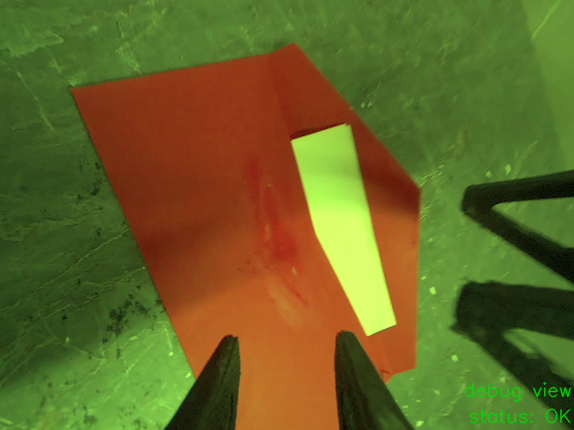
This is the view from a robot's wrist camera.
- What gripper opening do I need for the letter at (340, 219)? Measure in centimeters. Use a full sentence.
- The width across the letter at (340, 219) works out to 3.8 cm.
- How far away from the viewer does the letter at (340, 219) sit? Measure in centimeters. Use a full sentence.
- Seen from the camera, the letter at (340, 219) lies at a depth of 19.0 cm.
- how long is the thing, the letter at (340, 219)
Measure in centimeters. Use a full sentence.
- The longest measurement of the letter at (340, 219) is around 13.2 cm.
